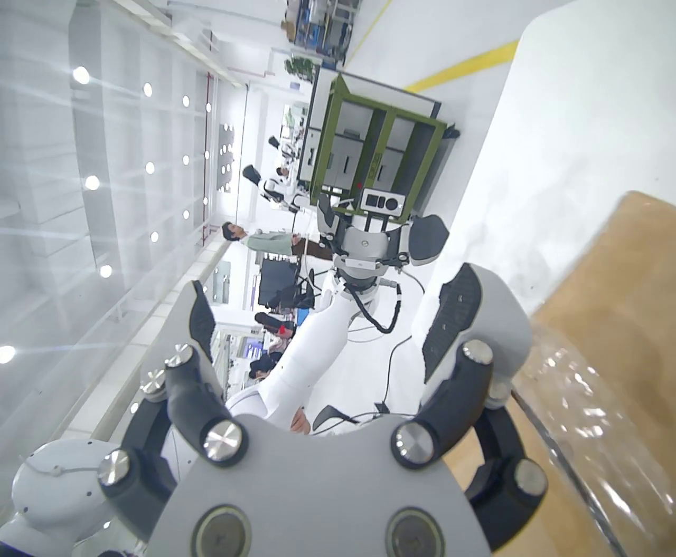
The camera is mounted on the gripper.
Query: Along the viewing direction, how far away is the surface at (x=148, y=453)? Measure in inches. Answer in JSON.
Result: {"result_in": 2.5}
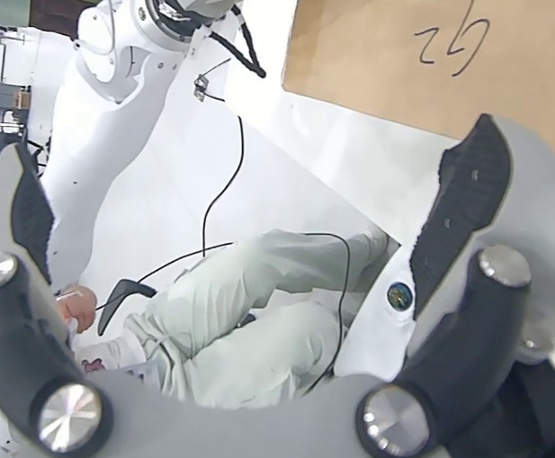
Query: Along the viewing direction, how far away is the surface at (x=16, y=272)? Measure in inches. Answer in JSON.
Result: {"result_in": 3.1}
